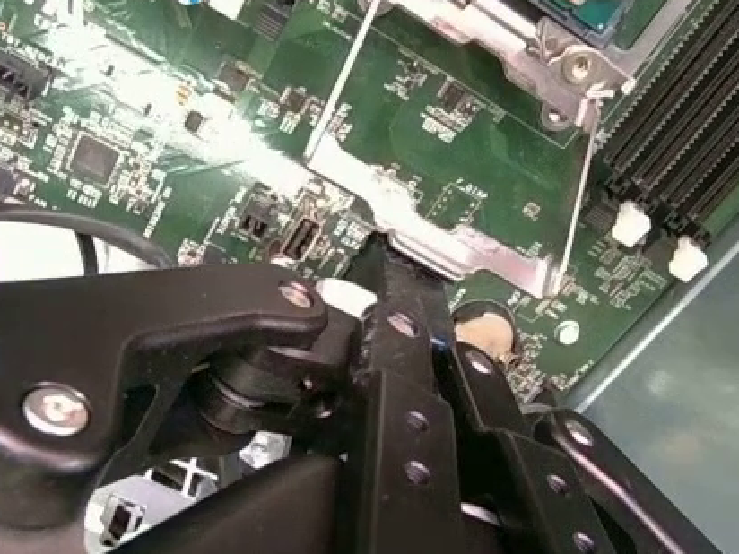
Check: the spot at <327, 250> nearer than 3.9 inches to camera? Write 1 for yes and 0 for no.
0
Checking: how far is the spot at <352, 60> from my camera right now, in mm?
about 179 millimeters
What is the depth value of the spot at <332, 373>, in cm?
about 11.2 centimeters
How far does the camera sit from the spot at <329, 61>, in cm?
about 18.2 centimeters
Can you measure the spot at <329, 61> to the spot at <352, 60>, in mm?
about 7 millimeters
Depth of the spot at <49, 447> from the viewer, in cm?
about 6.3 centimeters
